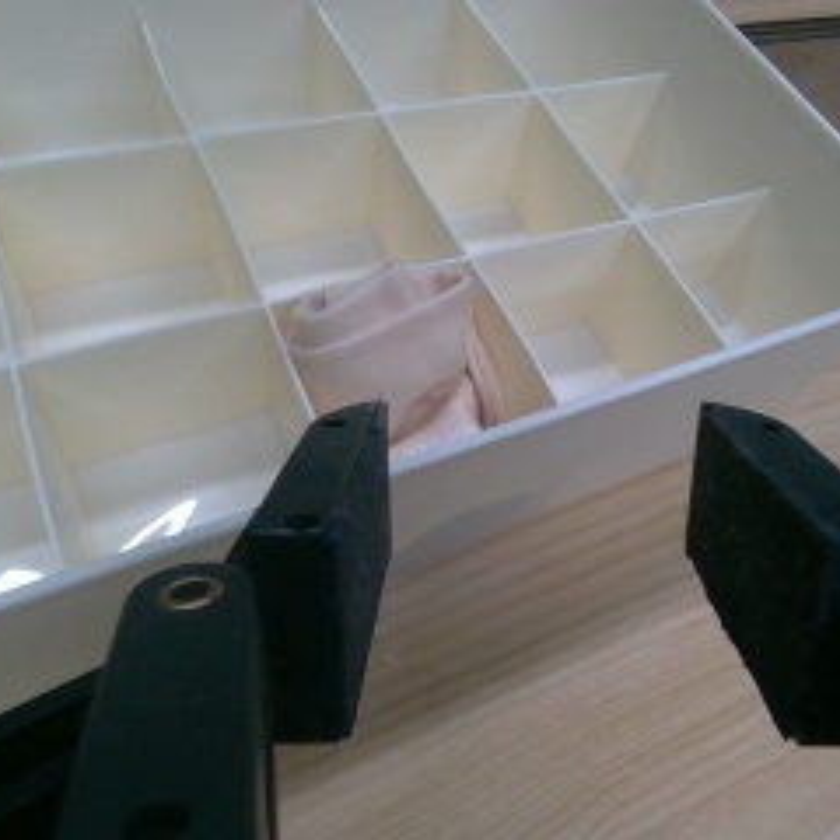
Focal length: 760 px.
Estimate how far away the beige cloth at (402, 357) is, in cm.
19.4
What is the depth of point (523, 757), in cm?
19.2
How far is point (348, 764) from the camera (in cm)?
18.3
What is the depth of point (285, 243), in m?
0.260
